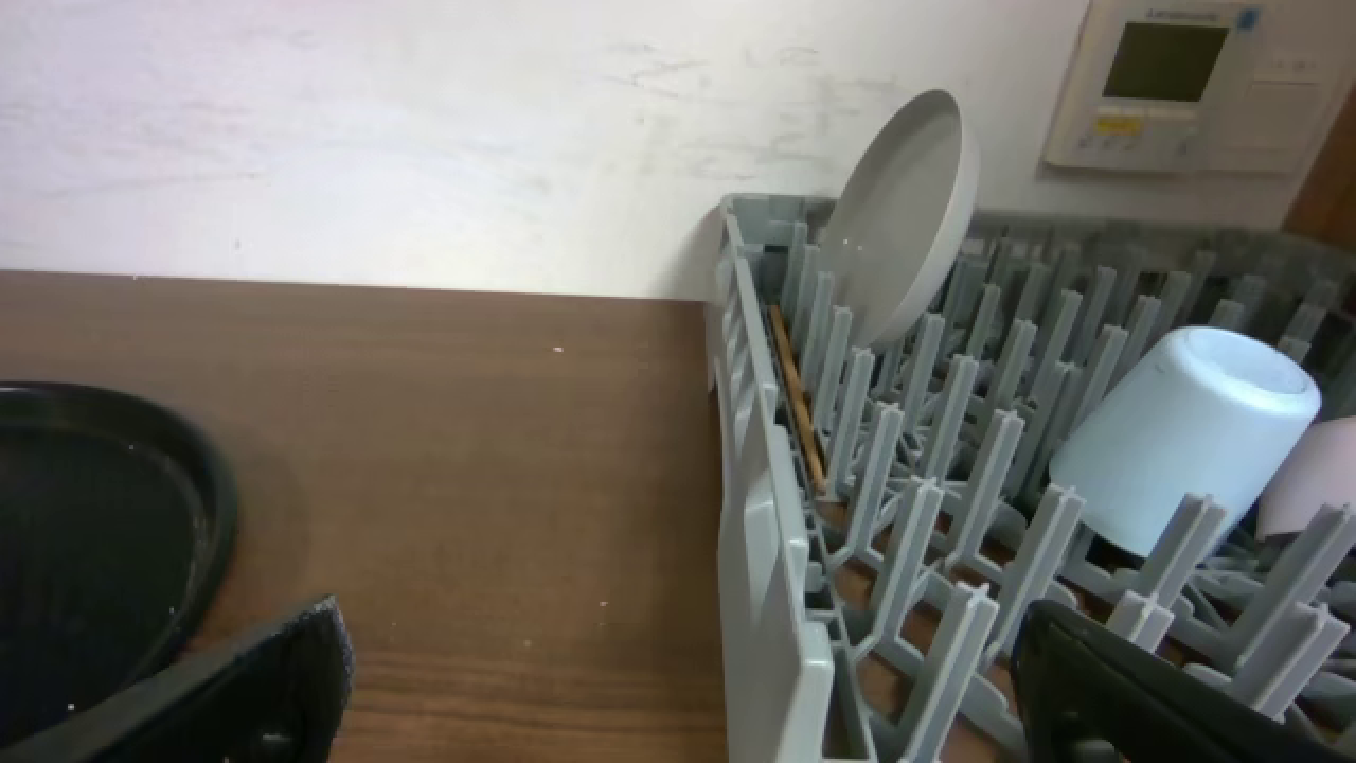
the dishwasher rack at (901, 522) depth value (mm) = 262
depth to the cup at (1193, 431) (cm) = 26.8
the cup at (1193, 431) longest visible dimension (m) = 0.102
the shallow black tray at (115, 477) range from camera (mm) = 365
